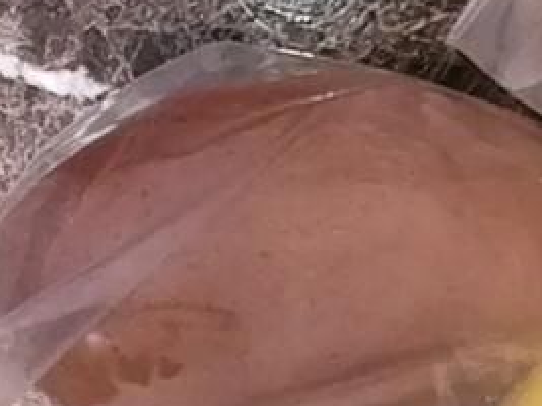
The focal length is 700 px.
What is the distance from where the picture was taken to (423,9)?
5.28 inches

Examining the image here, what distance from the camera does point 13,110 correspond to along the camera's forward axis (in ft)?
0.567

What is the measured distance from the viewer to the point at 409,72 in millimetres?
135

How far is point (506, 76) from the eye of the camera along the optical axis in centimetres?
12.5

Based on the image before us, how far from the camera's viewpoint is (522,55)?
0.404 feet

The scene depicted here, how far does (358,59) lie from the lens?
0.140 m

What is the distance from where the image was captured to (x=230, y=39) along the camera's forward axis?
150mm

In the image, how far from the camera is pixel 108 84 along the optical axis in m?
0.162

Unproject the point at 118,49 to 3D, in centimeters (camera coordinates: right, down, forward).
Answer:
(-3.7, -3.6, 16.0)

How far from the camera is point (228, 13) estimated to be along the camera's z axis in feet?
0.491

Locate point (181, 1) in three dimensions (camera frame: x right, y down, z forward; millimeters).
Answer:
(-21, -45, 154)
